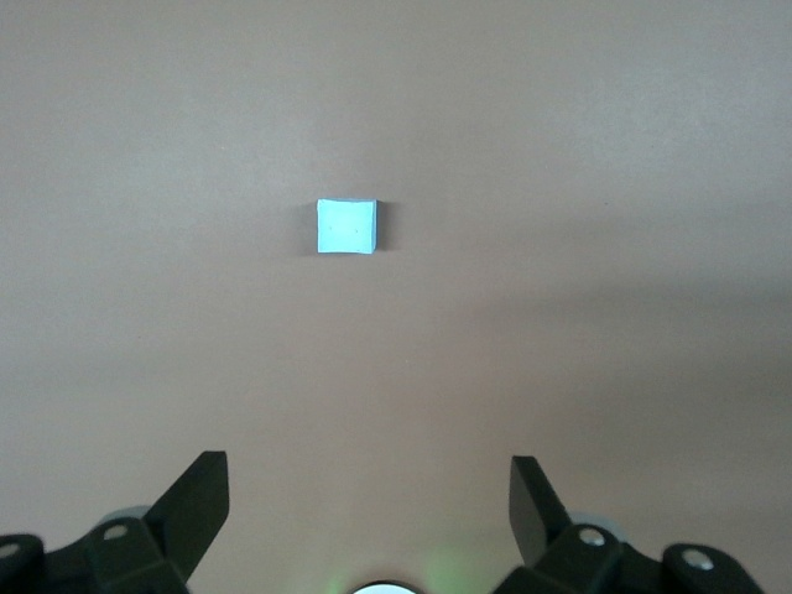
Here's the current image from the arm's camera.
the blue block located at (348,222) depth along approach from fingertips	0.378 m
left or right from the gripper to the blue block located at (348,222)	Left
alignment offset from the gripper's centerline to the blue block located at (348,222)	Left: 0.047 m, then up: 0.118 m
